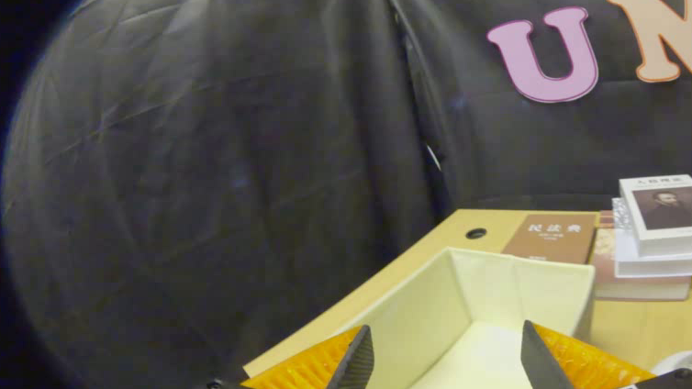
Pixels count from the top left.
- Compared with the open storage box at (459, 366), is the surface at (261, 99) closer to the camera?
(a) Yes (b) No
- (b)
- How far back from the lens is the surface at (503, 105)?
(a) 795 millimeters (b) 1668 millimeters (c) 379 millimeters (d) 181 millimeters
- (a)
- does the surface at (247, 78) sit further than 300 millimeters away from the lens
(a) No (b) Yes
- (b)
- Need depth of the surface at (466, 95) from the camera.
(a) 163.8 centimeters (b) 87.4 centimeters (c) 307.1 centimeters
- (b)
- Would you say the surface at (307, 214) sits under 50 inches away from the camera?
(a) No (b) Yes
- (b)
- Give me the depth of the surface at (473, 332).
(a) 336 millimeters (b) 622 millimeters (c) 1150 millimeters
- (a)
